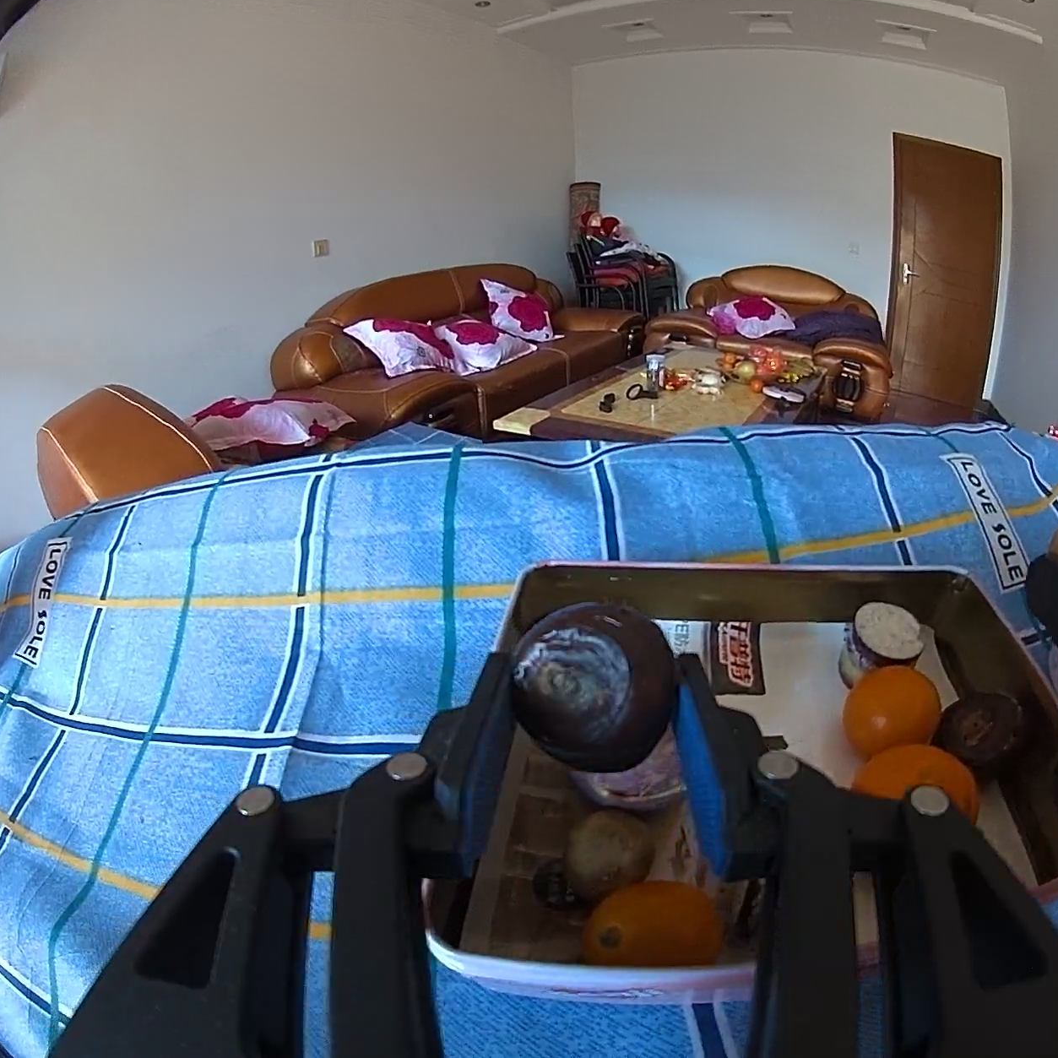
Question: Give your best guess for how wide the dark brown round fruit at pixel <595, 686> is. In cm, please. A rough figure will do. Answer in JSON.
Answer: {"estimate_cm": 3}

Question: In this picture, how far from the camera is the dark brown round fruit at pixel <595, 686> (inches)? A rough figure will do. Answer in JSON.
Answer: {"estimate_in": 4}

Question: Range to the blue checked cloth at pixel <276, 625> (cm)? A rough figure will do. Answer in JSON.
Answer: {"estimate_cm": 22}

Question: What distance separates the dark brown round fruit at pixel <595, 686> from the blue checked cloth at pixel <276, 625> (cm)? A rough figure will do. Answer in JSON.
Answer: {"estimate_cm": 20}

